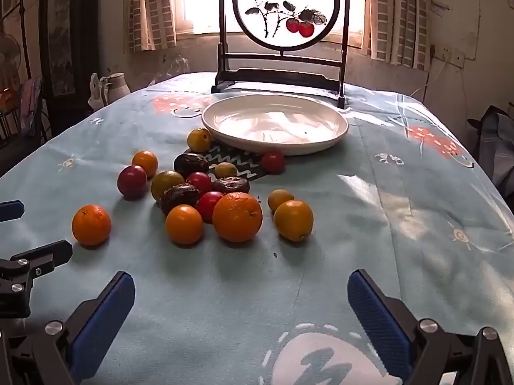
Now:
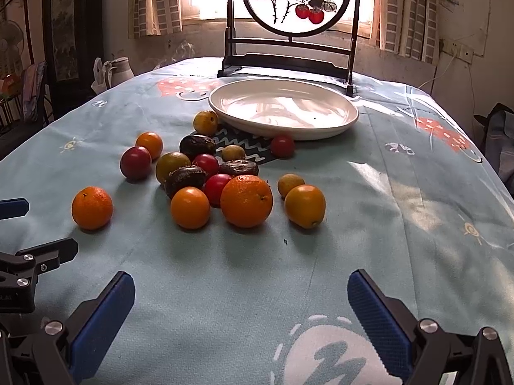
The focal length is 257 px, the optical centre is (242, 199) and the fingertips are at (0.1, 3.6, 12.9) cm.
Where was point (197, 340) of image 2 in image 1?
[191, 348]
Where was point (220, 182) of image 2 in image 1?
[213, 199]
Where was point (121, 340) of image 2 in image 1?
[119, 348]
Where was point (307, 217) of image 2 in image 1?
[295, 231]
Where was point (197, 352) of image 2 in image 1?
[191, 359]
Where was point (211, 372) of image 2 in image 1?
[204, 377]
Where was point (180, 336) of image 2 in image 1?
[174, 344]
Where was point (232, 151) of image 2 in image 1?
[224, 168]
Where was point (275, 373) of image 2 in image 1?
[264, 378]
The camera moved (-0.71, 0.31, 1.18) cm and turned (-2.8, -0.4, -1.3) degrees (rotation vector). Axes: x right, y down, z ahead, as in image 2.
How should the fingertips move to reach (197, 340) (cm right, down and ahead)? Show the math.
Match in image 1: (191, 348)
Lens distortion: too large to triangulate
Depth ≈ 14.1 cm
Right of the camera ≈ -2.8 cm
Down from the camera ≈ 8.8 cm
Offset = (right, down, depth) − fingertips = (-2.8, 8.8, 14.1) − (0.1, 3.6, 12.9) = (-2.9, 5.2, 1.2) cm
Between the fingers? no
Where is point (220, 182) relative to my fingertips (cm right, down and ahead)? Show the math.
Match in image 1: (213, 199)
Lens distortion: small
Without the rotation = (213, 199) rotated by (2.8, 0.4, 1.3) degrees = (215, 186)
Parallax in x = 215 − 220 = -5 px, too small to triangulate
Depth ≈ 24.1 cm
Right of the camera = (x − centre x) × depth ÷ focal length = (220 − 242) × 24.1 ÷ 257 = -2.1 cm
Down from the camera = (y − centre y) × depth ÷ focal length = (182 − 199) × 24.1 ÷ 257 = -1.6 cm
Offset = (right, down, depth) − fingertips = (-2.1, -1.6, 24.1) − (0.1, 3.6, 12.9) = (-2.2, -5.2, 11.2) cm
Between the fingers? no
